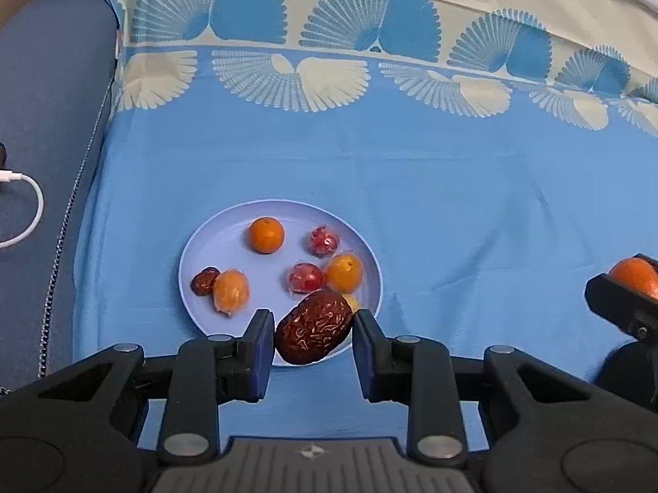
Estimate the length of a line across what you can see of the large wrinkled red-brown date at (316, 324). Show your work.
True size ≈ 3.0 cm
Endpoints: (282, 357), (345, 299)
Size in pixels = √((345 - 282)² + (357 - 299)²) = 86 px
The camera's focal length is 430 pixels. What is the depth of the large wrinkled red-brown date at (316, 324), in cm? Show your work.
Distance = focal length × true size / size in pixels = 430 × 3.0 / 86 = 15.0 cm
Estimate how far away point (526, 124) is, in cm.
72.2
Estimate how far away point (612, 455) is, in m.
0.048
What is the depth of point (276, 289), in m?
0.424
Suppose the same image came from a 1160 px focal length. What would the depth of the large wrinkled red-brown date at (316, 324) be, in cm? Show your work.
Distance = focal length × true size / size in pixels = 1160 × 3.0 / 86 = 40.5 cm
